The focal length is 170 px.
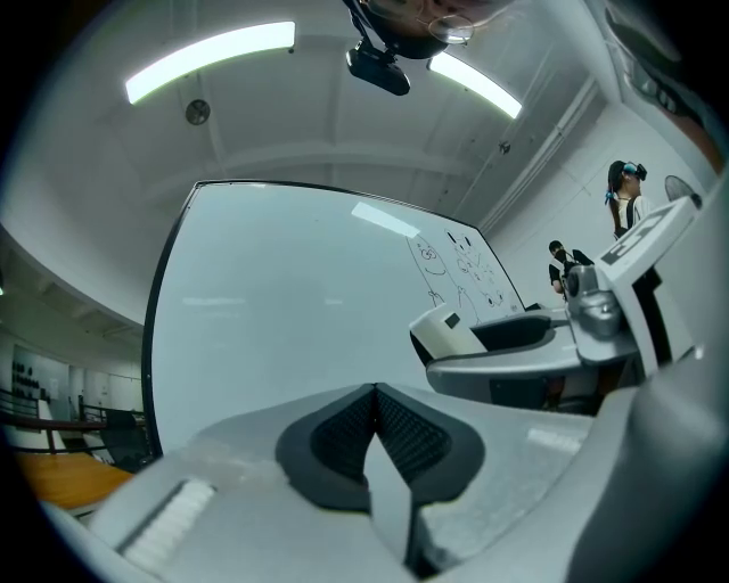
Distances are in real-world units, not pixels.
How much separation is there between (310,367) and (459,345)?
19.8 cm

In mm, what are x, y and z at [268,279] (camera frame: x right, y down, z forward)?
(-164, -25, 266)

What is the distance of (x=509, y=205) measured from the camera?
159.1cm

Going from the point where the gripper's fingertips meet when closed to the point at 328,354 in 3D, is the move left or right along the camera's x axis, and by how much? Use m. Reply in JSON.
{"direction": "left", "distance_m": 0.065}

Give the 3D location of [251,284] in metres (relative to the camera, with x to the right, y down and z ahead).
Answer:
(-0.187, -0.017, 0.249)

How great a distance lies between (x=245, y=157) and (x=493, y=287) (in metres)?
2.008

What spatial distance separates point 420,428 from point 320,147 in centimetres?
185.6

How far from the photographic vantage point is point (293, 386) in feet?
0.678

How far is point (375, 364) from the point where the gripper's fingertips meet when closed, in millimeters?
169

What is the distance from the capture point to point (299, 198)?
1.299ft

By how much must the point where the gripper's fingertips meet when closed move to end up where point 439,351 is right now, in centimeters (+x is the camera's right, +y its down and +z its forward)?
(4.6, -1.1, 0.8)

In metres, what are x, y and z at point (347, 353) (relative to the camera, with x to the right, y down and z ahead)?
(-0.028, 0.093, 0.260)

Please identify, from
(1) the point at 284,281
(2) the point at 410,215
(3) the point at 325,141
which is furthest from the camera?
(3) the point at 325,141

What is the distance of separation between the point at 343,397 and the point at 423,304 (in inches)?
12.85

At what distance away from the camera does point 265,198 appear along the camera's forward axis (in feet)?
1.153

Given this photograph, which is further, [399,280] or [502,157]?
[502,157]

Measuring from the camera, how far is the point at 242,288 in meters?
0.239

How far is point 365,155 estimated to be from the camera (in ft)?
4.468

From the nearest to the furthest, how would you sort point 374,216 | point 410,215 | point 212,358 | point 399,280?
1. point 212,358
2. point 399,280
3. point 374,216
4. point 410,215

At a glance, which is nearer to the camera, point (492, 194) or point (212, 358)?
point (212, 358)

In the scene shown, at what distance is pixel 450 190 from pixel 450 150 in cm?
47.8

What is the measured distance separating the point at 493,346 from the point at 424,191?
2099mm

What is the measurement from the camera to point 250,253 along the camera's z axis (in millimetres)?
273

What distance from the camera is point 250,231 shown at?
29.3 cm

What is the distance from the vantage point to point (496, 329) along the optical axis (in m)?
0.140

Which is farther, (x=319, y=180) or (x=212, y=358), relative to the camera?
(x=319, y=180)

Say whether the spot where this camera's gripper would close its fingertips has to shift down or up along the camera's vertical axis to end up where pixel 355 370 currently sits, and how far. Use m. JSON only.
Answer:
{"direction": "down", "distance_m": 0.064}
